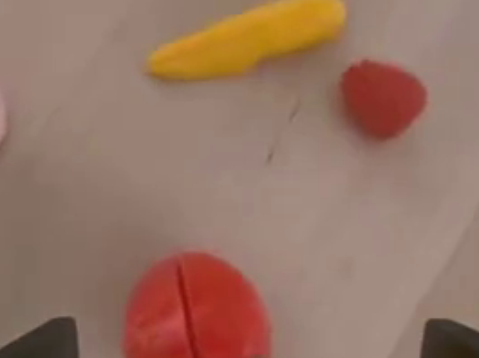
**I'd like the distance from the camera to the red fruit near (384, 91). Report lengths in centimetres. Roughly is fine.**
That's 18 cm.

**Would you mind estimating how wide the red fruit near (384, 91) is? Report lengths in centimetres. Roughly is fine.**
3 cm, roughly.

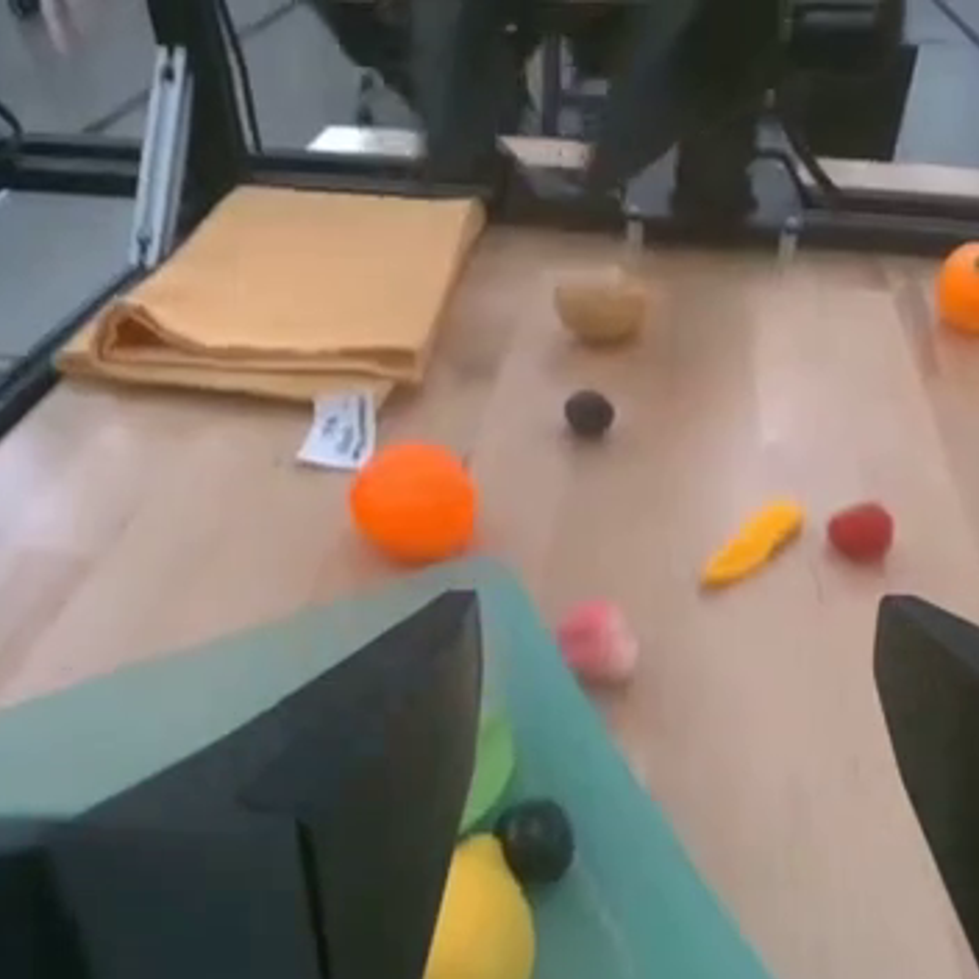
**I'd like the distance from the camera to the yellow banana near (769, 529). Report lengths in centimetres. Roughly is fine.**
That's 39 cm.

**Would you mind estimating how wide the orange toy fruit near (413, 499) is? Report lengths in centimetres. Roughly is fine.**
5 cm, roughly.

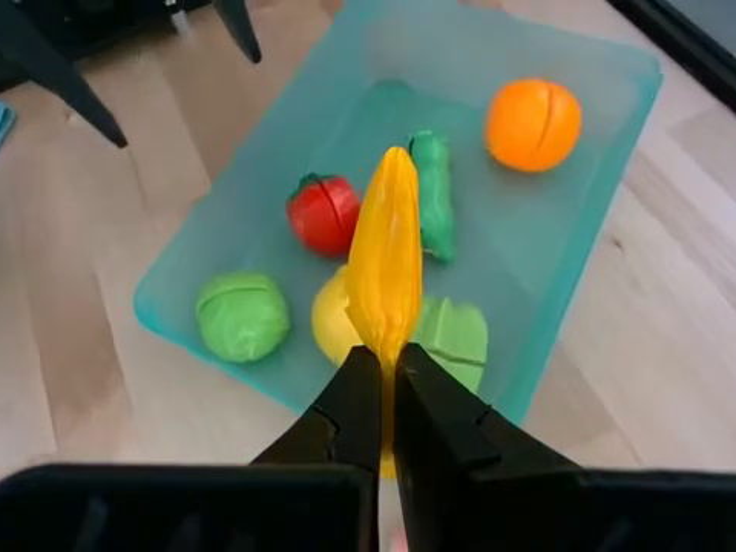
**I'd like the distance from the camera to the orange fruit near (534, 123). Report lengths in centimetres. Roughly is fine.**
That's 28 cm.

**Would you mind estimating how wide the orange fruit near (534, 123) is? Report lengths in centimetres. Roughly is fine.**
5 cm, roughly.

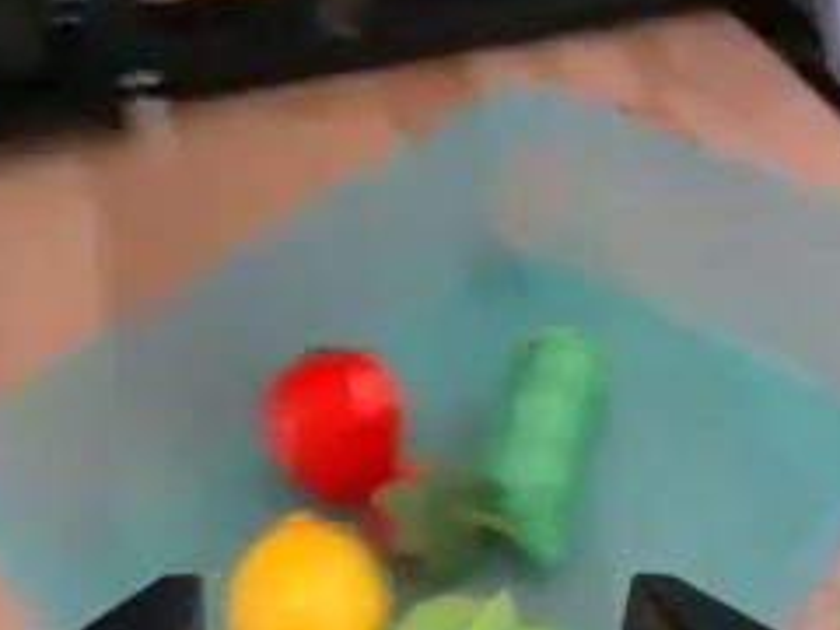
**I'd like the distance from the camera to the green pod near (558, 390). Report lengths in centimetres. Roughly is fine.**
That's 35 cm.

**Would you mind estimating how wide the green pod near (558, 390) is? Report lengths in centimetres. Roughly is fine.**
3 cm, roughly.

